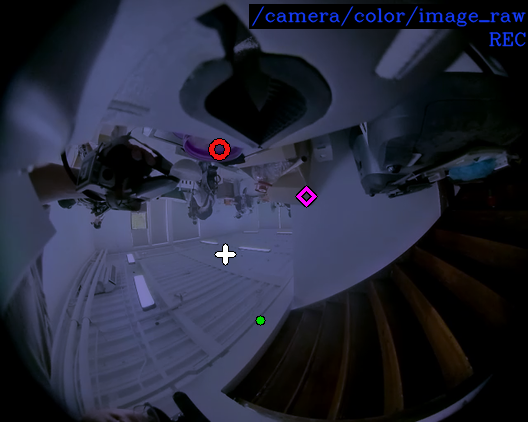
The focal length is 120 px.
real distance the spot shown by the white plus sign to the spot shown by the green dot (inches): 125.5
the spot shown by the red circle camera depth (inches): 15.1
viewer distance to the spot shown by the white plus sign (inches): 157.6
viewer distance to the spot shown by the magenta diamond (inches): 51.8
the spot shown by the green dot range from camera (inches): 43.2
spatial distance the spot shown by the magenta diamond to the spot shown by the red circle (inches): 44.3
